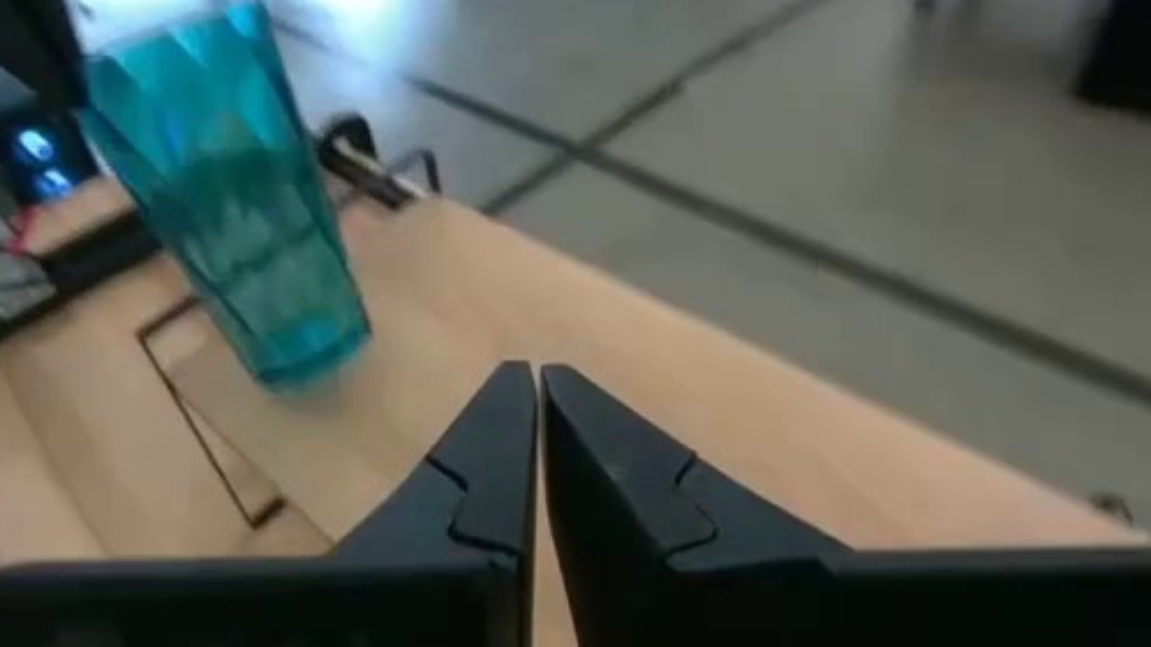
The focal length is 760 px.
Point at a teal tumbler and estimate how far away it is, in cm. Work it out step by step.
Position in the image: (195, 128)
Endpoints: (157, 235), (320, 177)
Span in pixels = sqrt((320 - 157)^2 + (235 - 177)^2) = 173 px
Actual span ≈ 7.2 cm
Depth = focal length * actual span / span in pixels = 760 * 7.2 / 173 = 31.6 cm
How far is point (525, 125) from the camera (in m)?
2.492
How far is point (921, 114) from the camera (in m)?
2.291
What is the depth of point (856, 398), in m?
0.334
